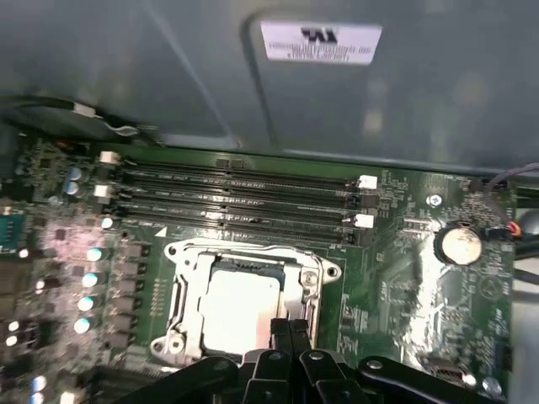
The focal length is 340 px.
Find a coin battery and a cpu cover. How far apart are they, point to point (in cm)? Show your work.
Coin battery: pixel (456, 244), depth ~ 17.7 cm
Cpu cover: pixel (191, 285), depth ~ 18.9 cm
Offset across the image ~ 14.6 cm
Depth offset = 18.9 - 17.7 = 1.2 cm
Total distance = sqrt(offset across the image**2 + depth offset**2) = sqrt(14.6**2 + 1.2**2) = 14.6 cm
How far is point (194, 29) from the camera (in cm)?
9.0
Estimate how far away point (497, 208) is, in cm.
17.1
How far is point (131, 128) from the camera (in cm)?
18.7
